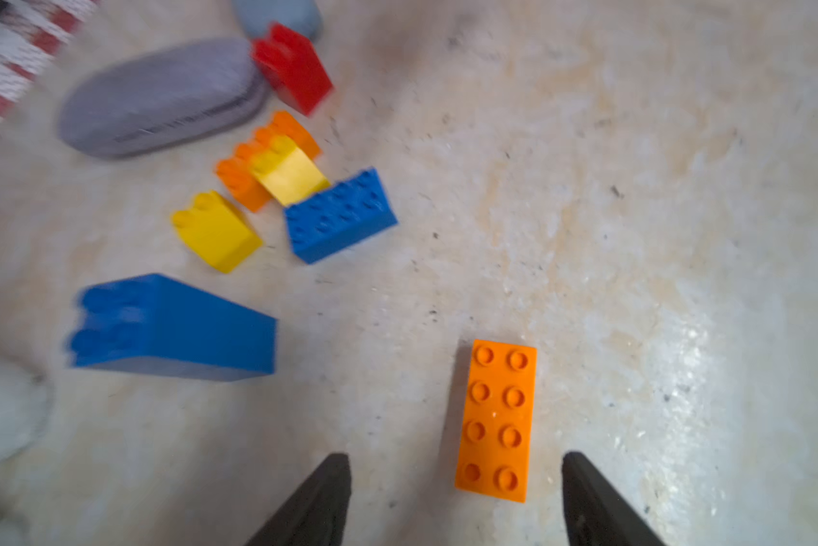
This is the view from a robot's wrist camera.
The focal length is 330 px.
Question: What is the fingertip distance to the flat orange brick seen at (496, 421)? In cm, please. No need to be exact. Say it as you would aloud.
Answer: six centimetres

